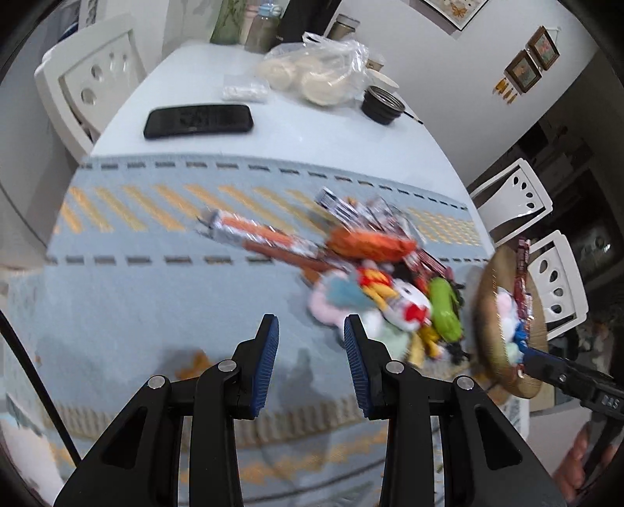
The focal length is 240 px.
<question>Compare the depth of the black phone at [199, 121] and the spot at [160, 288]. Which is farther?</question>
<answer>The black phone at [199, 121].</answer>
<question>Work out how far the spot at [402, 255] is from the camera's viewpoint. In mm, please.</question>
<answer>213 mm.</answer>
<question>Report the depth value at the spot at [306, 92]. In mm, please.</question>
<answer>370 mm.</answer>
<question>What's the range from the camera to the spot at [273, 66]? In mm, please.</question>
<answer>354 mm.</answer>
